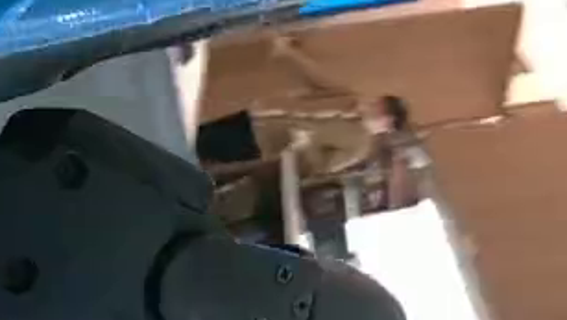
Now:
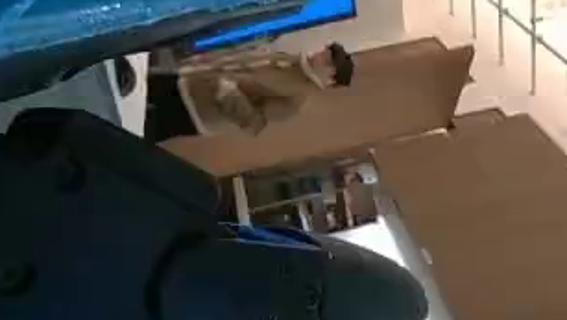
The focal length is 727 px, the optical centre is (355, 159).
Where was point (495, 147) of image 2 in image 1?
[549, 141]
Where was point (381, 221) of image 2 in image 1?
[427, 204]
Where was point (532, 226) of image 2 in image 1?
out of view
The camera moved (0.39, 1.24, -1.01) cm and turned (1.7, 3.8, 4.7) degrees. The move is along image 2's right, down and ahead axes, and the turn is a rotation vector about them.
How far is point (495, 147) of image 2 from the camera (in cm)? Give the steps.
Same point in image 1: (549, 141)
Lens distortion: small
With the camera's turn undone = (549, 141) rotated by (-1.7, -3.8, -4.7) degrees = (497, 149)
Shift in x = 497 - 495 = 2 px, too small to triangulate
Depth by eye ~ 337.2 cm
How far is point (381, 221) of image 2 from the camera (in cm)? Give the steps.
Same point in image 1: (427, 204)
Lens distortion: small
With the camera's turn undone = (427, 204) rotated by (-1.7, -3.8, -4.7) degrees = (383, 221)
Shift in x = 383 - 381 = 2 px, too small to triangulate
Depth by eye ~ 316.6 cm
